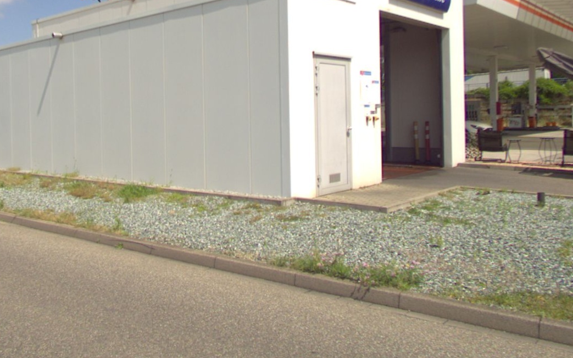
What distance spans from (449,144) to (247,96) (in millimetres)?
6672

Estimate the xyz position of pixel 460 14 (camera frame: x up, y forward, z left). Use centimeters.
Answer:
(389, 1384, -411)

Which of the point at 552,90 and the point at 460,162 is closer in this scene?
the point at 460,162

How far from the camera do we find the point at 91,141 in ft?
36.7

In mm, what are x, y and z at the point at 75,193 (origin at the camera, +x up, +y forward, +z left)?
(-299, 9826, 3927)

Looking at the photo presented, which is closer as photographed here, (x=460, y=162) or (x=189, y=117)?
(x=189, y=117)

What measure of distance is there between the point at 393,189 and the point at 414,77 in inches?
213

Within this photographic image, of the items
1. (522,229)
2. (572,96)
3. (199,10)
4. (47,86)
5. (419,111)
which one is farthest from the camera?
(572,96)

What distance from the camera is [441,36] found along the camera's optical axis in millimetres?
14240

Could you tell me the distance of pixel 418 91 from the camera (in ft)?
48.6

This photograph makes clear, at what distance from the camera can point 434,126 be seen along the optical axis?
1474cm

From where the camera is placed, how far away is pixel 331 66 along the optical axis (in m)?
9.13

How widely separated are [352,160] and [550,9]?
63.5 ft

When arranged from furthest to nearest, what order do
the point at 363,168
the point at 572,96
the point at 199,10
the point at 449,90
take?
1. the point at 572,96
2. the point at 449,90
3. the point at 363,168
4. the point at 199,10

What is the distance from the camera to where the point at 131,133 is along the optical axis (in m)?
10.4

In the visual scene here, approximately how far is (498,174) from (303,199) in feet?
20.2

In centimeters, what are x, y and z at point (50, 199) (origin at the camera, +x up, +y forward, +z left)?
(-39, 975, 439)

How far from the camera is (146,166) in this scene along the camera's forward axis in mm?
10234

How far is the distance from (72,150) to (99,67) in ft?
6.76

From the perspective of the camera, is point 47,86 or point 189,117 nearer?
point 189,117

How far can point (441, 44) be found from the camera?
14364 mm

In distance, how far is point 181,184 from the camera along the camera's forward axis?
31.9 feet

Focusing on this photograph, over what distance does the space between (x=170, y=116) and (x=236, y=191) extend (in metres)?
1.96
